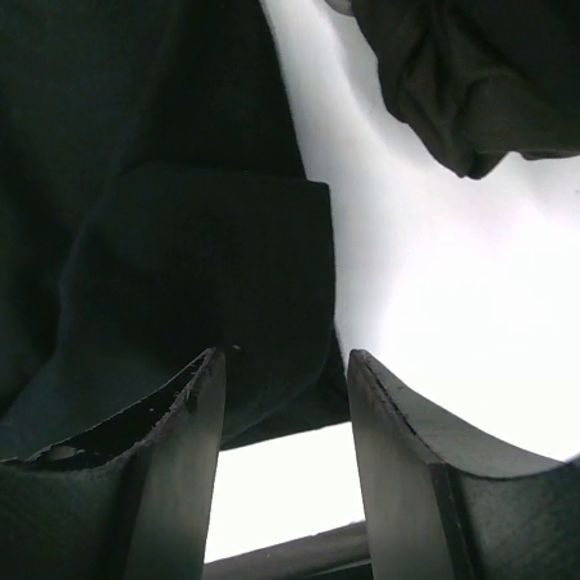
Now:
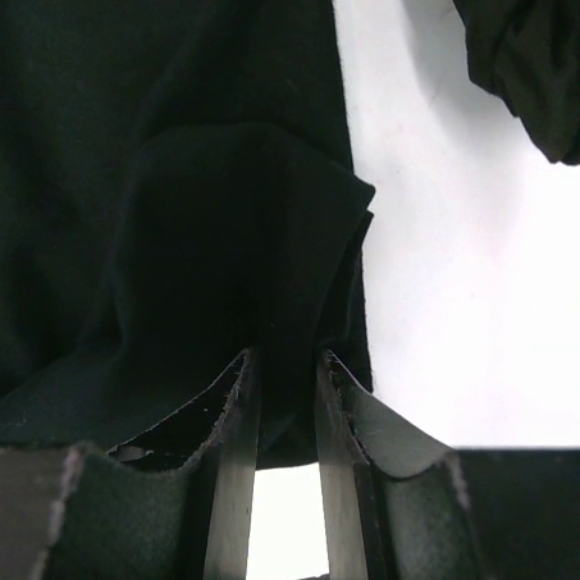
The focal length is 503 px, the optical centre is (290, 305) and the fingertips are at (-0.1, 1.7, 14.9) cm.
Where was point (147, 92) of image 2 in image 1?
[121, 129]
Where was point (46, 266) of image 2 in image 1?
[51, 287]
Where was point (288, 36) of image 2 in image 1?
[235, 73]
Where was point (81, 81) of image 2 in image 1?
[63, 122]
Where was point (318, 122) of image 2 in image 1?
[268, 144]
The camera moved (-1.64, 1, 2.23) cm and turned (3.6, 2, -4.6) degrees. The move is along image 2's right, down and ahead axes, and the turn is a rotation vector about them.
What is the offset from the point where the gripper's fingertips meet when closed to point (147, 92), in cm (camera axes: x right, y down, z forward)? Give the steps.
Match in image 1: (121, 129)
Lens distortion: small
Corrected for the turn = (121, 129) rotated by (-3.6, -2, 4.6) degrees = (118, 148)
Disparity in y = 148 - 92 = 56 px
Pixels from centre = 148 - 305 = -157 px
Depth = (focal length · move down - pixels from centre · move ahead) / disparity = (503 · 1 - (-157) · 2.23) / 56 = (503 - (-350.11)) / 56 = 853.11 / 56 = 15.2 cm
Right of the camera = (x - centre x) · depth / focal length = (147 - 290) · 15.2 / 503 = -4.3 cm
Down from the camera = (y - centre y) · depth / focal length = (92 - 305) · 15.2 / 503 = -6.4 cm
From the fingertips = (right, down, depth) - fingertips = (-4.3, -6.4, 15.2) - (-0.1, 1.7, 14.9) = (-4.2, -8.1, 0.3) cm
If I closed now, would that point be between the fingertips? no
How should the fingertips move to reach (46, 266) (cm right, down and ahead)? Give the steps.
Match in image 1: (51, 287)
Lens distortion: small
Corrected for the turn = (51, 287) rotated by (-3.6, -2, 4.6) degrees = (30, 298)
Disparity in y = 298 - 266 = 32 px
Pixels from centre = 298 - 305 = -7 px
Depth = (focal length · move down - pixels from centre · move ahead) / disparity = (503 · 1 - (-7) · 2.23) / 32 = (503 - (-15.61)) / 32 = 518.61 / 32 = 16.2 cm
Right of the camera = (x - centre x) · depth / focal length = (46 - 290) · 16.2 / 503 = -7.9 cm
Down from the camera = (y - centre y) · depth / focal length = (266 - 305) · 16.2 / 503 = -1.3 cm
From the fingertips = (right, down, depth) - fingertips = (-7.9, -1.3, 16.2) - (-0.1, 1.7, 14.9) = (-7.8, -3.0, 1.3) cm
If I closed now, would that point be between the fingertips? no
